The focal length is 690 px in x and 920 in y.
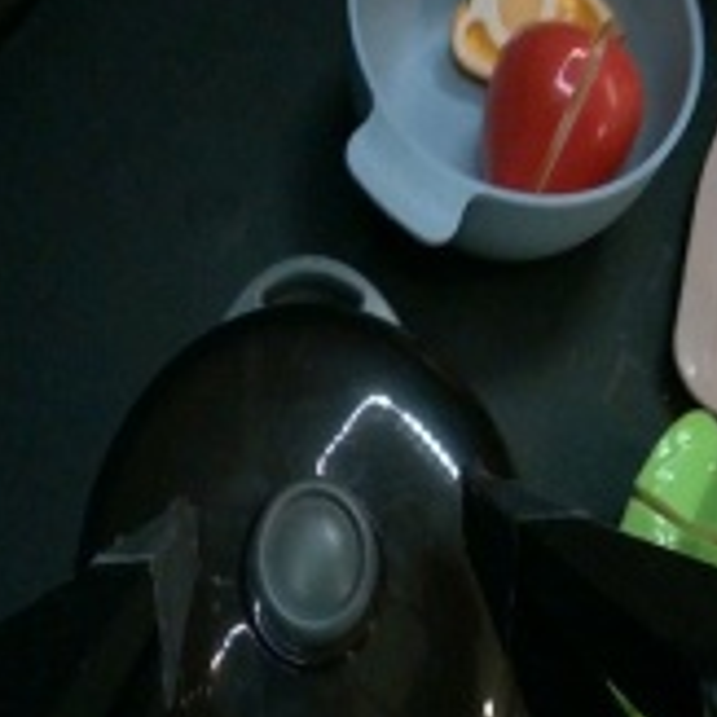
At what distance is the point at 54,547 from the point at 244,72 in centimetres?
18.7

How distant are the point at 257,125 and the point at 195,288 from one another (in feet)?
0.229

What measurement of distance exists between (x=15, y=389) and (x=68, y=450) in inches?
1.28

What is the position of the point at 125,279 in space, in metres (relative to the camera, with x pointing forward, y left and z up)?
(0.299, 0.102, 0.026)

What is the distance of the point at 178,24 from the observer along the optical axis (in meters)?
0.342

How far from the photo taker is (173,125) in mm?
324

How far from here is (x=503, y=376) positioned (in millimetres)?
288

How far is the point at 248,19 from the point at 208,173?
70mm

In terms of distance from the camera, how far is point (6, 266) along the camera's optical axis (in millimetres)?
298

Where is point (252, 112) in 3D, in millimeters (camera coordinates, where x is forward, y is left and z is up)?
(329, 50, 87)

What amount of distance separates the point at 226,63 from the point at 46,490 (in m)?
0.173

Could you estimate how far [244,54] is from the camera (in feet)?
1.113

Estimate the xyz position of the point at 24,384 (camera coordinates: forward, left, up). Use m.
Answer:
(0.281, 0.140, -0.008)

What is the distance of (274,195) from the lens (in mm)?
314

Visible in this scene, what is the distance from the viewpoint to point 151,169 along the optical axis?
31.6 centimetres

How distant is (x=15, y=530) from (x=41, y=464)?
0.022 metres

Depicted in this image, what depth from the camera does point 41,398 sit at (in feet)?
0.918

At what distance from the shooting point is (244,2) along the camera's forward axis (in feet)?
1.145
